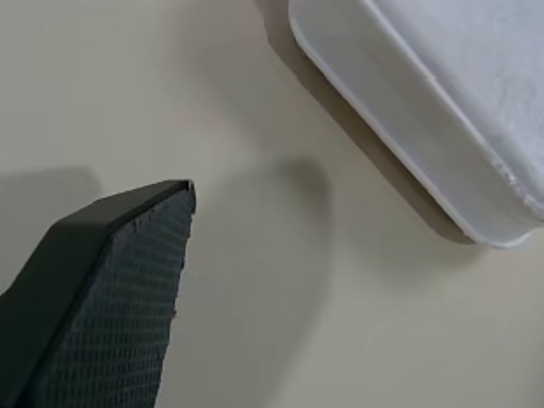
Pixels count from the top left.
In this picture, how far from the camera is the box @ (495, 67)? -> I'd say 155 millimeters.
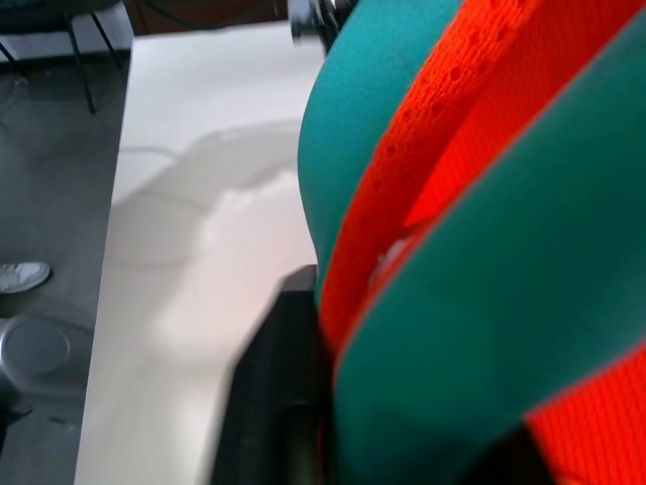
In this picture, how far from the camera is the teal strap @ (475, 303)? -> I'd say 53 millimeters.
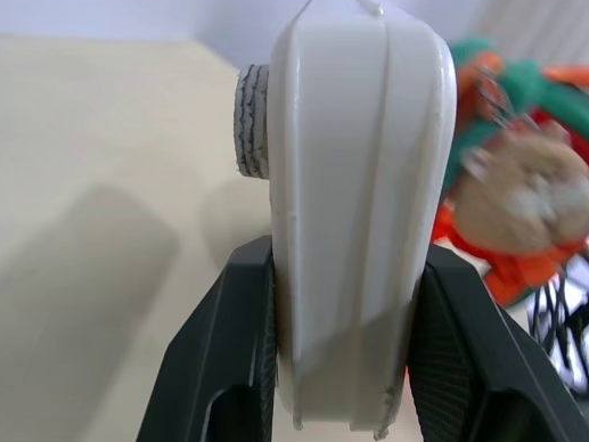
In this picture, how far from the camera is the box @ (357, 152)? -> I'd say 68 millimeters.
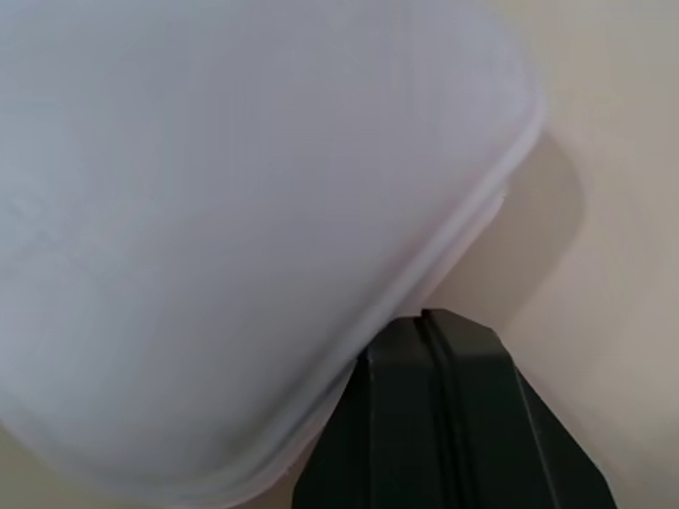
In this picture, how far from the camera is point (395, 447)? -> I'd say 62 millimeters.
